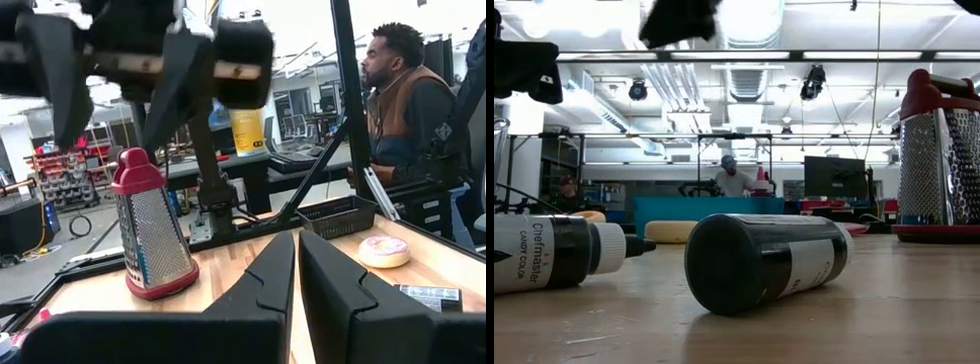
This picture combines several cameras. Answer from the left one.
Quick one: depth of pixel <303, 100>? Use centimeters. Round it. Around 430 cm
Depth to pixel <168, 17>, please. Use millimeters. Around 211 mm
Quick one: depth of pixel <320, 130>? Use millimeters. Around 4346 mm
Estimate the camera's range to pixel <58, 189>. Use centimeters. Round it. Around 468 cm
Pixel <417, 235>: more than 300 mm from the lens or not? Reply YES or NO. YES
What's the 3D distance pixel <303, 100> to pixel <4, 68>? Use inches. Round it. Around 170 in
